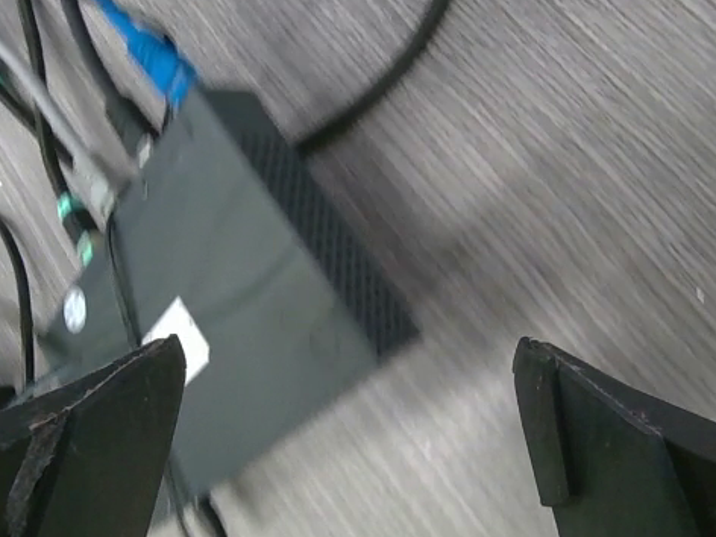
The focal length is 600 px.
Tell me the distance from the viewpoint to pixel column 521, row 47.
7.8 inches
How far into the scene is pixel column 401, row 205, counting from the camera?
8.6 inches
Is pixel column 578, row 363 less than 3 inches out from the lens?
no
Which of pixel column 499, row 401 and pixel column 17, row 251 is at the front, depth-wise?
pixel column 499, row 401
